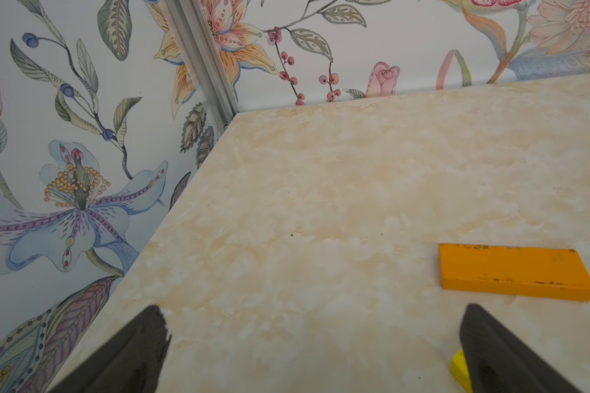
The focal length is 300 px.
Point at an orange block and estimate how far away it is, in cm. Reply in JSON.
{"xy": [535, 272], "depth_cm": 19.9}
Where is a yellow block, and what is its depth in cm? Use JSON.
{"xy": [458, 373], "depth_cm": 16.9}
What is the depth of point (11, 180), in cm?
25.7
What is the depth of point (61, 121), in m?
0.297
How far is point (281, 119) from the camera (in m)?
0.467
